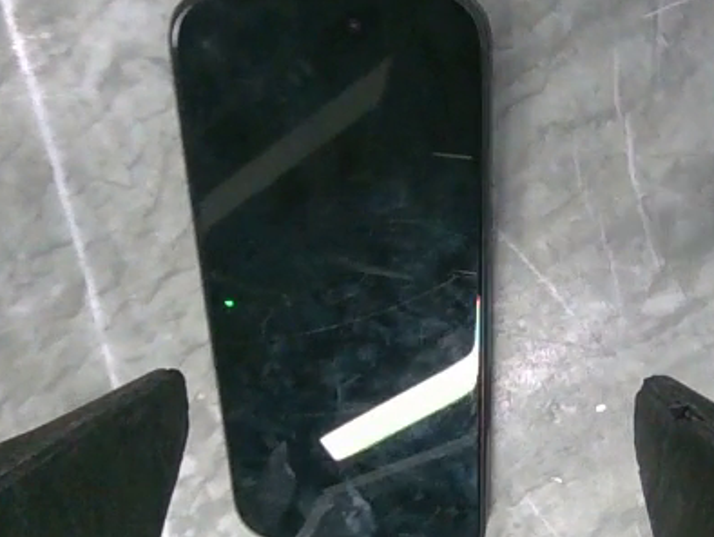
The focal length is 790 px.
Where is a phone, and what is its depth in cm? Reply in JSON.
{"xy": [332, 75], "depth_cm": 16.8}
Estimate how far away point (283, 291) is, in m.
0.19
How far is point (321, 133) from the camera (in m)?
0.17
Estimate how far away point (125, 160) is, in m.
0.20
